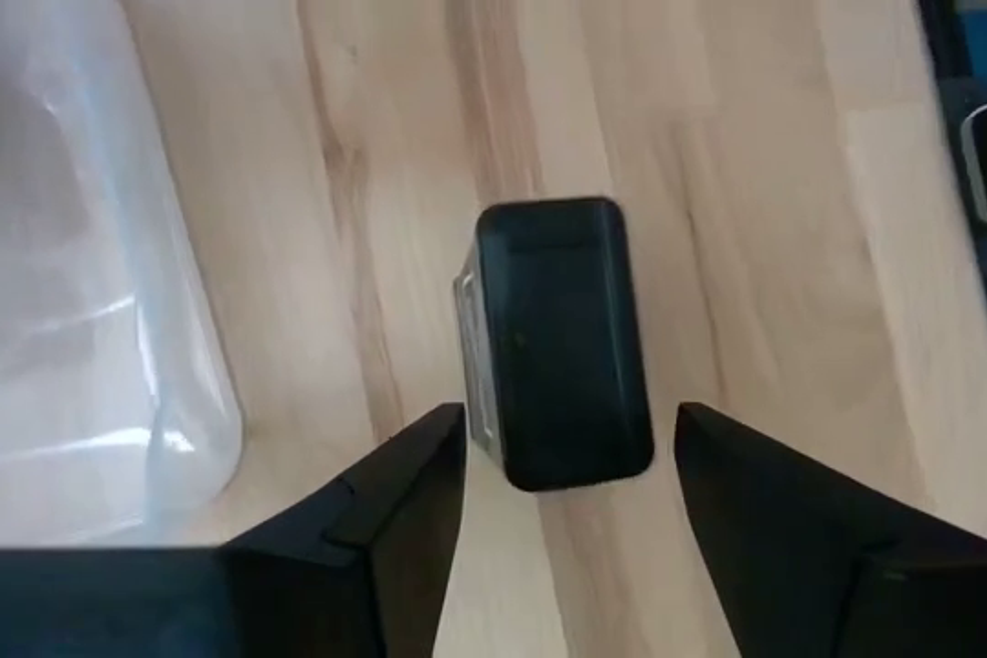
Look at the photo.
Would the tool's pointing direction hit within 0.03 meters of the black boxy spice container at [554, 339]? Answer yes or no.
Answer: yes
